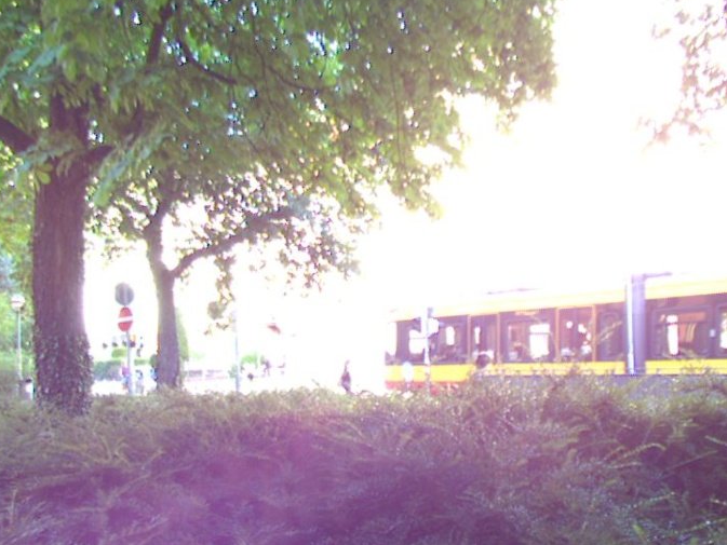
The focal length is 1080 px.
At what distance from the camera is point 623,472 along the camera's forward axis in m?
5.48

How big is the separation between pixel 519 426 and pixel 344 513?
3.53 ft

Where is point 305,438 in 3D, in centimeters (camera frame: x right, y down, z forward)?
(-33, 93, 611)

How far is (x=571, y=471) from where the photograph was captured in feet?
18.7

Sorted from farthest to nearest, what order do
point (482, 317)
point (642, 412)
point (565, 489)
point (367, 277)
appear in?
point (482, 317)
point (367, 277)
point (642, 412)
point (565, 489)

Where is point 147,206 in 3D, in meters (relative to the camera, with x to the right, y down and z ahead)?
(-4.40, -1.28, 22.00)

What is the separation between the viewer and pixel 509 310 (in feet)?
108

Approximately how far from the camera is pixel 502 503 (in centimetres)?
441

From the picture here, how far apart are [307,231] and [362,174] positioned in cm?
503

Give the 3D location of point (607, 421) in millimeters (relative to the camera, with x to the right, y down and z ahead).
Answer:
(1455, 865, 6396)

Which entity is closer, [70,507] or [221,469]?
[70,507]

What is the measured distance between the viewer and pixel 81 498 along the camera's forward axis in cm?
528

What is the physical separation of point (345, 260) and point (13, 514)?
1723 cm

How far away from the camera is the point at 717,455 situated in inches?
247

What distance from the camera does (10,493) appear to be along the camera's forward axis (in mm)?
5261

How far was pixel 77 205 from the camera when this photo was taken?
540 inches

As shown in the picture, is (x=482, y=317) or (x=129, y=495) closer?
(x=129, y=495)

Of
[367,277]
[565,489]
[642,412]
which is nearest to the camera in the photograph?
[565,489]

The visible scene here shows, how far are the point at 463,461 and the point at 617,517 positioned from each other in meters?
0.76

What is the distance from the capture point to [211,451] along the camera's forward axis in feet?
18.9

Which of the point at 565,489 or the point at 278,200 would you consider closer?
the point at 565,489

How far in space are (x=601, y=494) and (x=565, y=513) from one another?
313 mm

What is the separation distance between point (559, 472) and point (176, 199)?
14463mm
